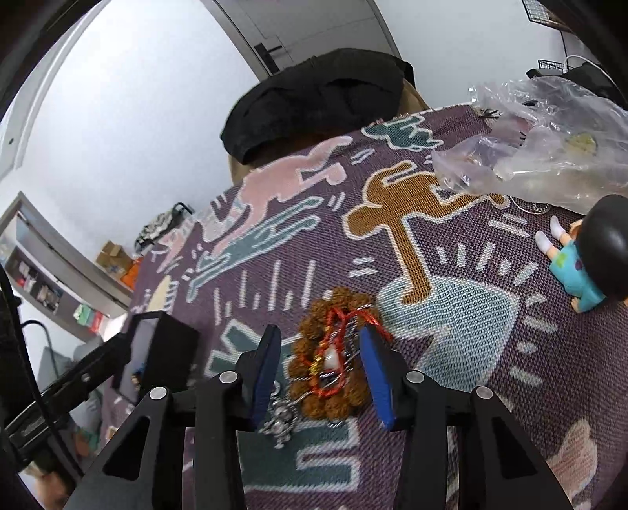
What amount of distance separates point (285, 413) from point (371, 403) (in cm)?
6.7

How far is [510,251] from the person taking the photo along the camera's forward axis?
15.5cm

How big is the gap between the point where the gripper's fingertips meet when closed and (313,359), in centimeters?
5.5

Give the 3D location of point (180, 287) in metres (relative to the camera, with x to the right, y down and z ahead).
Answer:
(-0.228, 0.029, 0.354)

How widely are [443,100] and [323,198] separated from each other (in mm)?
1240

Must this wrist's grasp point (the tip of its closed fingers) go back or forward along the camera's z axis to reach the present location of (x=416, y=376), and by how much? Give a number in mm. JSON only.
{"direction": "back", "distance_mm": 53}

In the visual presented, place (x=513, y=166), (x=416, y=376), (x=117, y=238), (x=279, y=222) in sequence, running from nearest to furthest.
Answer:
(x=416, y=376) → (x=513, y=166) → (x=279, y=222) → (x=117, y=238)

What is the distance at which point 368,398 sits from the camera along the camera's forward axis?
0.150 meters

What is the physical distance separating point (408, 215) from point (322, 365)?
16.4 cm

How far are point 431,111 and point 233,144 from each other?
444mm

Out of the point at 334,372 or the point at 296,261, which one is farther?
the point at 296,261

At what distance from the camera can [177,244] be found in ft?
1.492

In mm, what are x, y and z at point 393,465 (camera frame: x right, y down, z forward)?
(49, 125, 112)

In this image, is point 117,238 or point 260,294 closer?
point 260,294

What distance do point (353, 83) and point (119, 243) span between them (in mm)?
2594

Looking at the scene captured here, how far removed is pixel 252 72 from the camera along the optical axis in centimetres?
108.2

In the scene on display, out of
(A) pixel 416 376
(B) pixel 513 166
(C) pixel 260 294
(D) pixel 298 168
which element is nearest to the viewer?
(A) pixel 416 376

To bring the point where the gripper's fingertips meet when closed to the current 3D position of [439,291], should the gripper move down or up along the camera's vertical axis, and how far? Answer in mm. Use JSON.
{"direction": "up", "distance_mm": 20}

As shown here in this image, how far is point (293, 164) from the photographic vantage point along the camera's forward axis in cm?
37.4

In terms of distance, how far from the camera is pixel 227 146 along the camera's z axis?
52.2 cm

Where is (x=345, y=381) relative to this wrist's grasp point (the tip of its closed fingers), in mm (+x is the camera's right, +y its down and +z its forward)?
(17, 36, 17)

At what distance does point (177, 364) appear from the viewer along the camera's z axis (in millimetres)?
226

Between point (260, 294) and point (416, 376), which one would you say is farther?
point (260, 294)

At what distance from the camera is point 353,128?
0.448 metres

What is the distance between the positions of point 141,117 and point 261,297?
71.75 inches

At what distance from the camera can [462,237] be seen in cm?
18.5

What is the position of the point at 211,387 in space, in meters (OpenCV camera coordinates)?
(-0.036, 0.040, 0.070)
